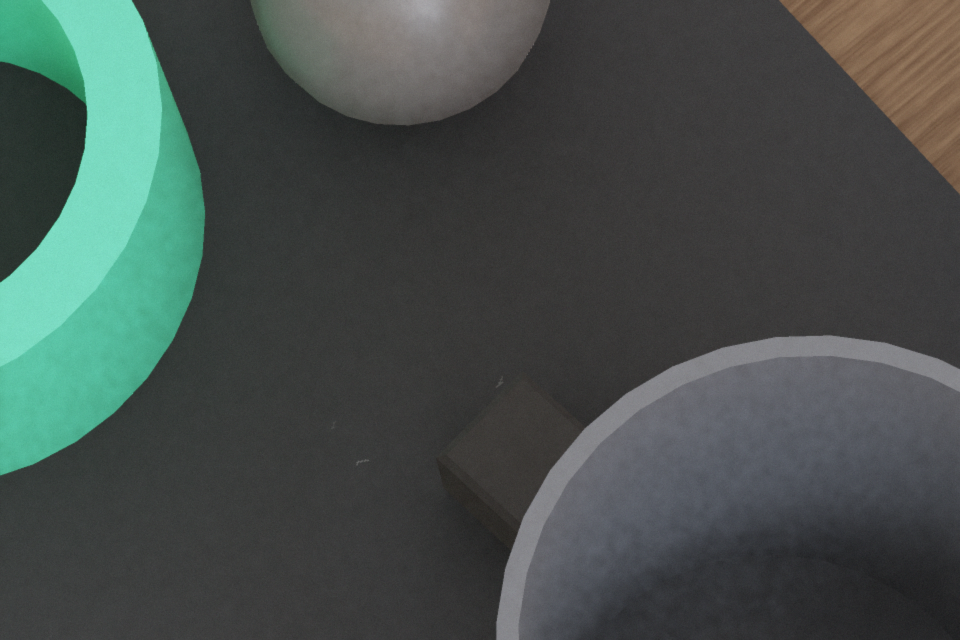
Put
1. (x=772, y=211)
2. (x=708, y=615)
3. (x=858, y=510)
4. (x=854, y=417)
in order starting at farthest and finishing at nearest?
1. (x=772, y=211)
2. (x=708, y=615)
3. (x=858, y=510)
4. (x=854, y=417)

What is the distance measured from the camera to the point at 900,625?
447 millimetres

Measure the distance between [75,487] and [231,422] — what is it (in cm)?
3.1

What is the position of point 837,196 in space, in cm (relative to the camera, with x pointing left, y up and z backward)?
(-6.8, 2.4, -48.0)

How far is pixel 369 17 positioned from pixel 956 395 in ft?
0.469

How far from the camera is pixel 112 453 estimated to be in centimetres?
47.1

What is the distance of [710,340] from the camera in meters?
0.472

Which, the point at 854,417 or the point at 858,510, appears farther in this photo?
the point at 858,510

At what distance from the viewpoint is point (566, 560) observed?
0.379 m

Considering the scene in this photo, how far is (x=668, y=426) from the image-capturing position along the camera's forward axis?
1.197 feet

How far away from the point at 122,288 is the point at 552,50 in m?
0.105

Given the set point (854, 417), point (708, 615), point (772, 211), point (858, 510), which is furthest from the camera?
point (772, 211)

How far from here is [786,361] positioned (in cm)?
35.2

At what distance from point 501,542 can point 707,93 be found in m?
0.098

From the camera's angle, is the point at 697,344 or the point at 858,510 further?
the point at 697,344

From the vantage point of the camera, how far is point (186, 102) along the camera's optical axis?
495 mm

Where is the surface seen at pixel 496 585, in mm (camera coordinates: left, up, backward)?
(-3, -48, -458)

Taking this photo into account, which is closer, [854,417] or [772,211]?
[854,417]

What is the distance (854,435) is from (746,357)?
0.039m

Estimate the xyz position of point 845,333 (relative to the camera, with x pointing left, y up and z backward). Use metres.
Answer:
(-0.068, -0.003, -0.471)

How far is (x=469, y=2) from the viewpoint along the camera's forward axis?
1.464 feet

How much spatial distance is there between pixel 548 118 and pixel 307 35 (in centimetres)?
6.0

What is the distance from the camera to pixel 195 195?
0.475 meters
